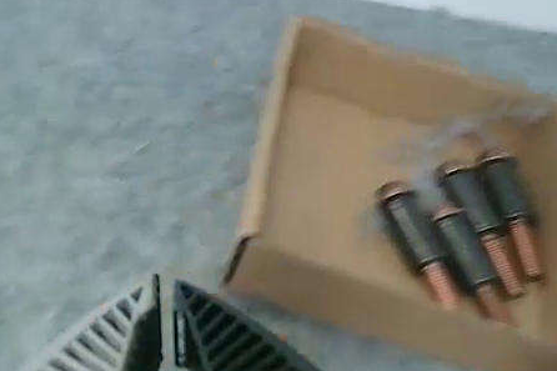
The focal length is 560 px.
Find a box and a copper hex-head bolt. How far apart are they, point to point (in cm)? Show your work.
Box: pixel (347, 95), depth ≈ 33.5 cm
Copper hex-head bolt: pixel (409, 226), depth ≈ 27.5 cm
Difference across the image ≈ 7.9 cm
Depth difference = 33.5 - 27.5 = 6.0 cm
Total distance = √(difference across the image² + depth difference²) = √(7.9² + 6.0²) = 9.9 cm
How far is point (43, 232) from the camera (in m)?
0.234
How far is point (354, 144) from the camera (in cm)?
32.1
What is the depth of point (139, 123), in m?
0.277
